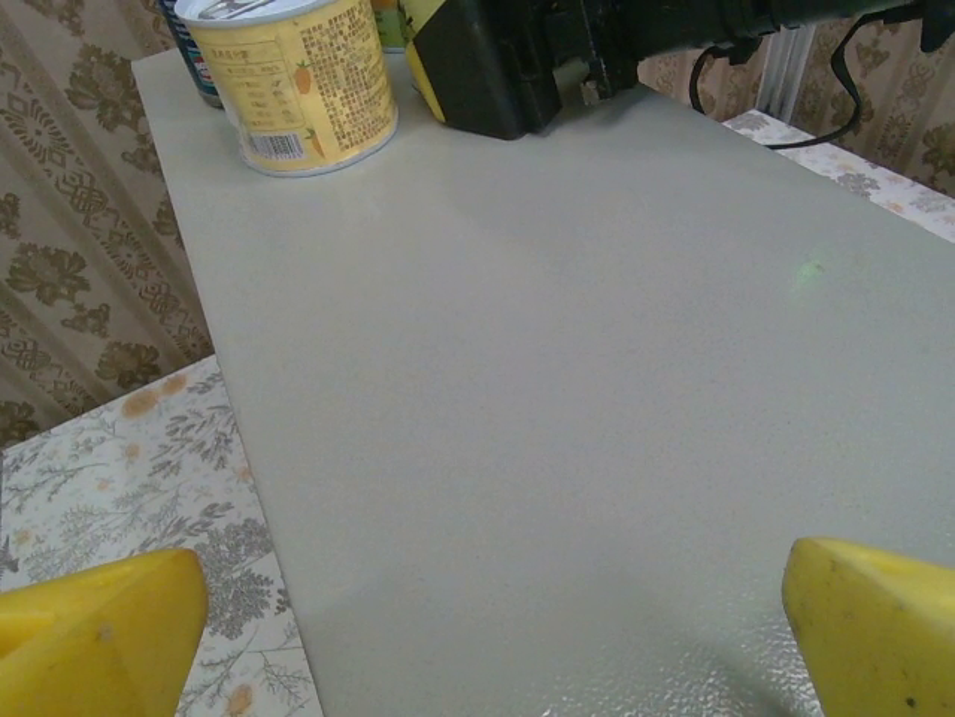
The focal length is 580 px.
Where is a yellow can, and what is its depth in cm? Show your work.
Position in the image: (296, 66)
Edges: (221, 93), (381, 54)
Size in pixels = √((381 - 221)² + (93 - 54)²) = 165 px
Real size ≈ 6.5 cm
Distance = focal length × real size / size in pixels = 580 × 6.5 / 165 = 22.8 cm
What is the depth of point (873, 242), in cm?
17.7
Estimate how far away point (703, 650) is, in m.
0.110
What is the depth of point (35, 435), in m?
0.662
